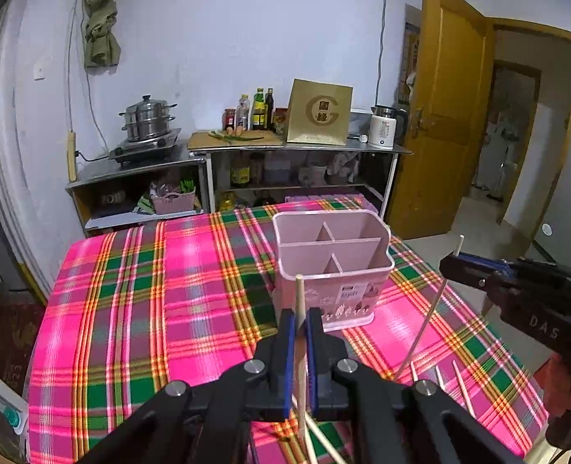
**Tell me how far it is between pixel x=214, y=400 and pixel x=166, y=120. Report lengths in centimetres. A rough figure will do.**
135 cm

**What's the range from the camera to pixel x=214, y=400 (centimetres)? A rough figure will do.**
6 cm

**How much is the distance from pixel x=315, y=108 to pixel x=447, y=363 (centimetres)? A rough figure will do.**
111 cm

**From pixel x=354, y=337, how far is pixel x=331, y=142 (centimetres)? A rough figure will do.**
107 cm

